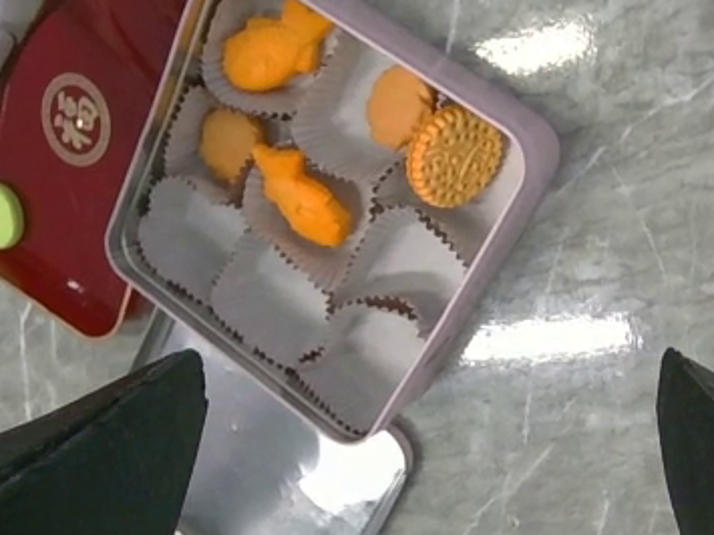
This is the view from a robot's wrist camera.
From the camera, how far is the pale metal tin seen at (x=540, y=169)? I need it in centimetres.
34.1 cm.
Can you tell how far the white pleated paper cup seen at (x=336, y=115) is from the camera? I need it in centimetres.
40.0 cm.
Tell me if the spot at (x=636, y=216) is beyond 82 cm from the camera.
No.
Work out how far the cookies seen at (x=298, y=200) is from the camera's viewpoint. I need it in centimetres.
40.3 cm.
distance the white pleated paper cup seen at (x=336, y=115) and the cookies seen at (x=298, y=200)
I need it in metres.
0.046 m.
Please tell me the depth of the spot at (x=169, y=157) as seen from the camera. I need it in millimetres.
437 mm.
